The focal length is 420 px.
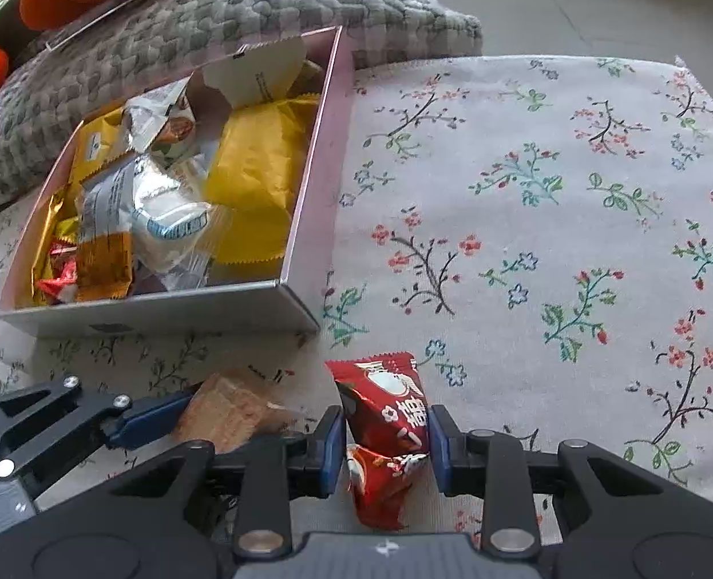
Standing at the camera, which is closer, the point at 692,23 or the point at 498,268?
the point at 498,268

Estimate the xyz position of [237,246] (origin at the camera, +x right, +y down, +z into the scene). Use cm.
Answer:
(-5.6, -2.0, 19.5)

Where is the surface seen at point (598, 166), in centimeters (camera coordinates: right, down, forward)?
(13.1, -7.0, 20.0)

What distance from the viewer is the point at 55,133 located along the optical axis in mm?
320

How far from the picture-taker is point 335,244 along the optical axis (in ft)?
0.705

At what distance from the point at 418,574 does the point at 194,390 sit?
152 millimetres

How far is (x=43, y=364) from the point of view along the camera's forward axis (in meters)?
0.243

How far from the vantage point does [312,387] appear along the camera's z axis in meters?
0.184

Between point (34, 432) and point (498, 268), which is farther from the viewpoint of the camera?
point (498, 268)

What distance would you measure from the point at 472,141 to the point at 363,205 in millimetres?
74

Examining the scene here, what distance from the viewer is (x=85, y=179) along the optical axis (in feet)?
0.635

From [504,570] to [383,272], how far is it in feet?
0.531

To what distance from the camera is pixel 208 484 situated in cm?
7.6

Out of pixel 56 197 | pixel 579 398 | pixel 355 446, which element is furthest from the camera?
pixel 56 197

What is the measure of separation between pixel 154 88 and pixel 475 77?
234mm

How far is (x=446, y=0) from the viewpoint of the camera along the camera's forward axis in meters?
0.904

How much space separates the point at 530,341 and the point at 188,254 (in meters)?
0.155

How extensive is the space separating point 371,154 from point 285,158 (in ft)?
0.188

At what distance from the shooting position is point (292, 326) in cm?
19.0

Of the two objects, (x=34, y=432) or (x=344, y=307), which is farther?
(x=344, y=307)

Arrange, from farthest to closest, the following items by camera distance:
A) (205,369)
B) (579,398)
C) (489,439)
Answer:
(205,369) → (579,398) → (489,439)

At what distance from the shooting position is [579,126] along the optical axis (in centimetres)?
21.6

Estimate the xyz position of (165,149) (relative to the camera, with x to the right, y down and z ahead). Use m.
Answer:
(-0.125, -0.092, 0.247)
